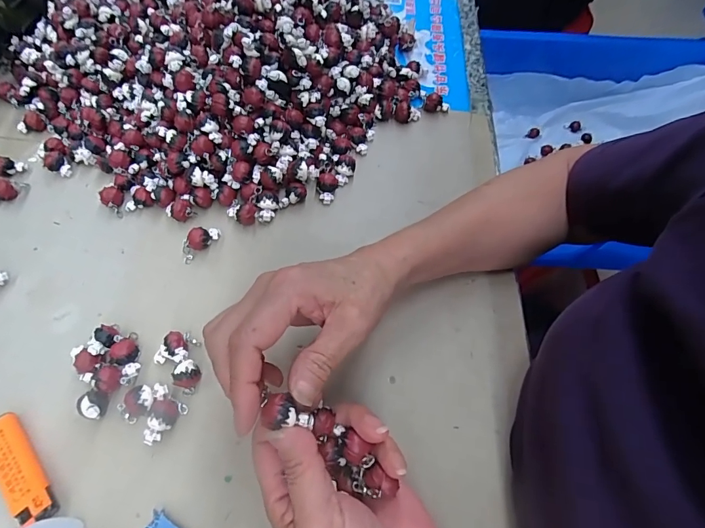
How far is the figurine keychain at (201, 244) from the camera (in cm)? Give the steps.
Opposite edges: (184, 260), (220, 231)
Real size ~ 4.1 cm
Size in the image = sqrt((220 - 184)**2 + (260 - 231)**2) = 46 px
Focal length ~ 400 px
Depth = focal length * real size / size in the image = 400 * 4.1 / 46 = 35.7 cm
